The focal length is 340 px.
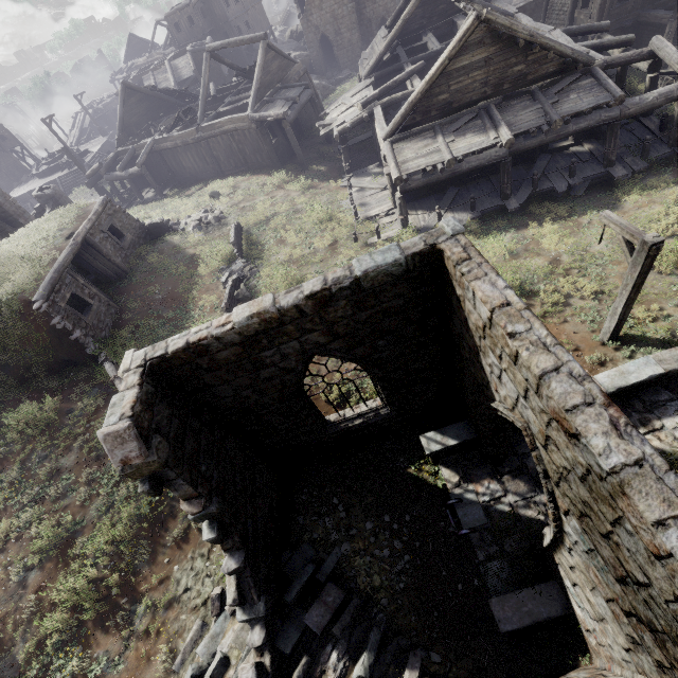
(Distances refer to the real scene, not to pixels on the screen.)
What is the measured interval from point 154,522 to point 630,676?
33.0ft

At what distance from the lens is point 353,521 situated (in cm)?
812

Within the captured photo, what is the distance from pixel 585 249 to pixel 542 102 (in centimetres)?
647

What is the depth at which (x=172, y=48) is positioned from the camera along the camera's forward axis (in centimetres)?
5284

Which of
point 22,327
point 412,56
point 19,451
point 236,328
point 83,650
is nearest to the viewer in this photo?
point 236,328

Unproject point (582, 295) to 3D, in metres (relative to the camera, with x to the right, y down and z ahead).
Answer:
(7.86, -1.42, 10.95)

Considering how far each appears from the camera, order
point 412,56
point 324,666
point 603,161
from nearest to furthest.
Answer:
point 324,666 → point 603,161 → point 412,56

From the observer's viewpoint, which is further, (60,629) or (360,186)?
(360,186)

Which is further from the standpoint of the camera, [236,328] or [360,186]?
[360,186]

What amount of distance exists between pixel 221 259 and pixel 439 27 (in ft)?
72.4

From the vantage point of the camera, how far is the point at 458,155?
1404cm

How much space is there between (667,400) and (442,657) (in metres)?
7.16

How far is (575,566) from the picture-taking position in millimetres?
4637

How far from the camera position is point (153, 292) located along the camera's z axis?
16125mm

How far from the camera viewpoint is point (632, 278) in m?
7.65

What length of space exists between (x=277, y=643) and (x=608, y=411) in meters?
6.83

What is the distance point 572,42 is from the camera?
50.2ft

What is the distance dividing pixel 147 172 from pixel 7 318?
17807 mm

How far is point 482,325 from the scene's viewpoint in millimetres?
4621

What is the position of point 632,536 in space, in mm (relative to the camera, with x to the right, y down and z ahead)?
(2510, 1687, 2895)

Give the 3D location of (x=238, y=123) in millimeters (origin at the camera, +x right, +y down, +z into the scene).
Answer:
(-6557, -14120, 22203)

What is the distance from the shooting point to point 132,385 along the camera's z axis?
17.7ft
